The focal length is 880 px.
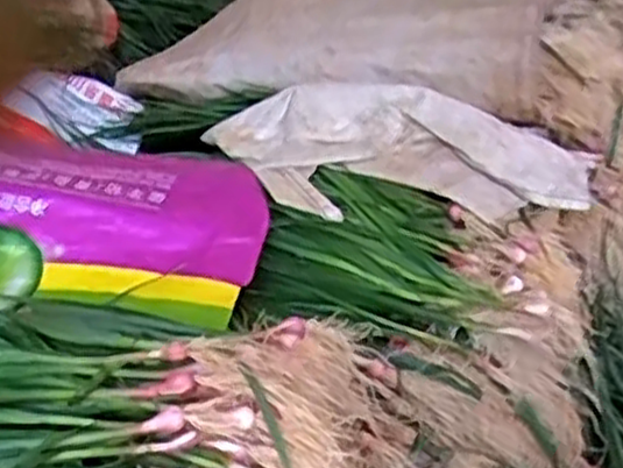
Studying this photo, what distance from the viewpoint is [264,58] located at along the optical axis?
102.8 centimetres

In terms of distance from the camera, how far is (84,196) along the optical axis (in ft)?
2.834

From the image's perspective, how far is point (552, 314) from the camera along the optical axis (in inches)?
31.42

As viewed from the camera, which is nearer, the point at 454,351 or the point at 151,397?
the point at 151,397

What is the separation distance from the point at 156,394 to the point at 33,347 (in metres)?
0.110

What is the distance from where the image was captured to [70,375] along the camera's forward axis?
573 mm

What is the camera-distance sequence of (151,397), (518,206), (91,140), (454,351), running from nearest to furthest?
(151,397)
(454,351)
(518,206)
(91,140)

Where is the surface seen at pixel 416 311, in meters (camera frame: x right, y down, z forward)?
(0.097, 0.071, 0.806)

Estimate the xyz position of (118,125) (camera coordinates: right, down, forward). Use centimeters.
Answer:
(-26.5, -15.0, 121.2)

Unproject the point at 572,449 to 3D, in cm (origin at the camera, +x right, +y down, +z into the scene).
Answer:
(25.9, 21.4, 86.7)

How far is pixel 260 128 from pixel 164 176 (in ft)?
0.524

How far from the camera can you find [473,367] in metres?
0.797

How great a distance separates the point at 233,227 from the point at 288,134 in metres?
0.200

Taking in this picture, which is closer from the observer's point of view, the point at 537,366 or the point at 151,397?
the point at 151,397

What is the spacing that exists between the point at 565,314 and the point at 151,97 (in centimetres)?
64.4

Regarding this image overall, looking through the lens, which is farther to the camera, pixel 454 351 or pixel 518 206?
pixel 518 206

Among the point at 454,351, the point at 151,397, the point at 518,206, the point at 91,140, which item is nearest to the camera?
the point at 151,397

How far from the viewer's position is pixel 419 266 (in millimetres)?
825

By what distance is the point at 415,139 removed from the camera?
3.091ft

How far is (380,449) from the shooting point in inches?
27.01

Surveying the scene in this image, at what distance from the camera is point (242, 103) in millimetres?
1060

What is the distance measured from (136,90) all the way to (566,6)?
57.8 centimetres

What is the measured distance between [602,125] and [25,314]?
59.6 centimetres
